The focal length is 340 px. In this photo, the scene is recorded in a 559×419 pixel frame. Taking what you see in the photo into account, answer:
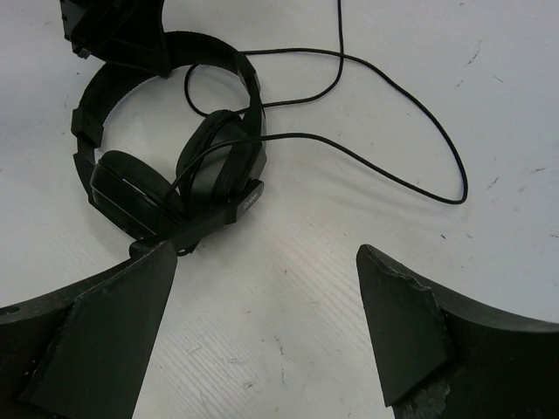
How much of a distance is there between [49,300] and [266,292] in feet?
0.670

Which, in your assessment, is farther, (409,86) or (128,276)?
(409,86)

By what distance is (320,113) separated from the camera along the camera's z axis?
32.4 centimetres

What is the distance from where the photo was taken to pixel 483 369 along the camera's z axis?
6.2 centimetres

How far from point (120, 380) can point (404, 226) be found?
0.807ft

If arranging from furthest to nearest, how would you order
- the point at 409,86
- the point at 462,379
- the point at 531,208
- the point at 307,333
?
the point at 409,86
the point at 531,208
the point at 307,333
the point at 462,379

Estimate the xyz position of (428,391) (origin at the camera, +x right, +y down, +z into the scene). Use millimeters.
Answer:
(37, 44, 84)

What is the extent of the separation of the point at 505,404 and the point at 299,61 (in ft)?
1.115

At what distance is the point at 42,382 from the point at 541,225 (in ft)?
1.133

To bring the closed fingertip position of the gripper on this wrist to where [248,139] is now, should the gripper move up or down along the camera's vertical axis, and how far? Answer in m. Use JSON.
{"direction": "up", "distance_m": 0.072}

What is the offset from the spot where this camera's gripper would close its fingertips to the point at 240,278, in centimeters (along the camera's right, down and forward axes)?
(-2.6, 3.6, 13.2)

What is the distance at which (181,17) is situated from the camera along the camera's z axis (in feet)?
1.202

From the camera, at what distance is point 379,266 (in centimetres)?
12.2

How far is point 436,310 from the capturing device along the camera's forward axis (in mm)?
81

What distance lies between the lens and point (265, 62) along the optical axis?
344 mm

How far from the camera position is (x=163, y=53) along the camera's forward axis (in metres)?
0.311

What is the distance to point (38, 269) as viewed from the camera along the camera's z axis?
291mm

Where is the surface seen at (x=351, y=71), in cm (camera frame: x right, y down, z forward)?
(7.1, -14.2, 33.7)

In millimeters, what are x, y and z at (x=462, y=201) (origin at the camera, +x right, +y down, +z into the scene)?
(157, -12, 292)

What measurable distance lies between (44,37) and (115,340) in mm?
410

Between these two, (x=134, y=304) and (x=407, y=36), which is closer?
(x=134, y=304)

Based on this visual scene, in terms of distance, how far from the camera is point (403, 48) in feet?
1.125

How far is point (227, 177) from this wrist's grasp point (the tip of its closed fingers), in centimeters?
10.6

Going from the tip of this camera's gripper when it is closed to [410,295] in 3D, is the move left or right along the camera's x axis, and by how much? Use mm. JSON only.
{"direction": "right", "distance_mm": 43}

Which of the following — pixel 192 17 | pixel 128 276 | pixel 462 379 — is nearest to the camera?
pixel 462 379

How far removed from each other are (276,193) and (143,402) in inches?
7.69

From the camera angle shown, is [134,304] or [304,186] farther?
[304,186]
